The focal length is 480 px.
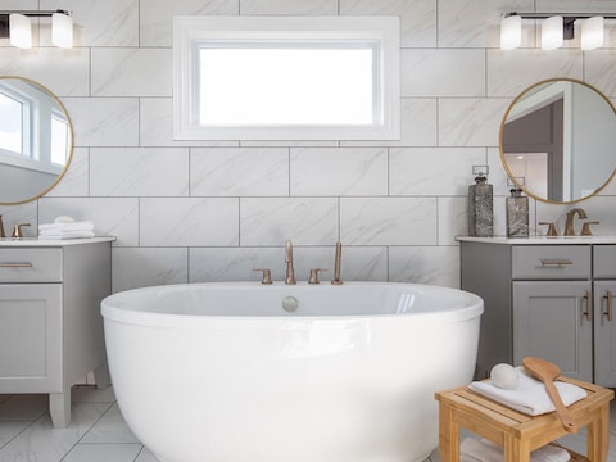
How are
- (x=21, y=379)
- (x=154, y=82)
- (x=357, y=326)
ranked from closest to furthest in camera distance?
(x=357, y=326)
(x=21, y=379)
(x=154, y=82)

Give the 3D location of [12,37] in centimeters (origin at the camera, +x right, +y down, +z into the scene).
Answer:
(-158, -103, 249)

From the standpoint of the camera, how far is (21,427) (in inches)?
83.5

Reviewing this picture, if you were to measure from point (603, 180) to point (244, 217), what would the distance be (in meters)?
2.06

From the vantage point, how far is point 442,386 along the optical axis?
1.67 meters

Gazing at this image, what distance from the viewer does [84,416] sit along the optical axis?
2246mm

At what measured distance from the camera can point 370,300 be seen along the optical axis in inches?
95.6

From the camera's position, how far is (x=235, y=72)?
2775mm

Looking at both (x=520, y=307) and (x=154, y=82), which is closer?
(x=520, y=307)

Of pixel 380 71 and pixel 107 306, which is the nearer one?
pixel 107 306

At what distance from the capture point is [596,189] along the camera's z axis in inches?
110

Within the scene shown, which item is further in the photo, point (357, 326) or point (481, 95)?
point (481, 95)

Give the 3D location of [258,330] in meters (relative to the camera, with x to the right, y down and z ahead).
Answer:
(-0.16, 0.32, 1.53)

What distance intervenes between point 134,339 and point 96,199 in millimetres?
1279

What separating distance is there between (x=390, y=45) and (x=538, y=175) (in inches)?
44.0

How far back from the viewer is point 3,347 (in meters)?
2.07

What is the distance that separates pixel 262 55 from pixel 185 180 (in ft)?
2.83

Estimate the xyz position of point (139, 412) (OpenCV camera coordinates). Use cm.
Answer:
(-60, 64, 167)

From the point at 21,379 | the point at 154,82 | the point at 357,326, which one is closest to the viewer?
the point at 357,326

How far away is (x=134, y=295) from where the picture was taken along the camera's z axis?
2.03 m

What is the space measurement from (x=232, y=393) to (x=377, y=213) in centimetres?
147

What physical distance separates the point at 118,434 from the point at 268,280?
0.98 meters

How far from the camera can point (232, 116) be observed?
9.08 feet
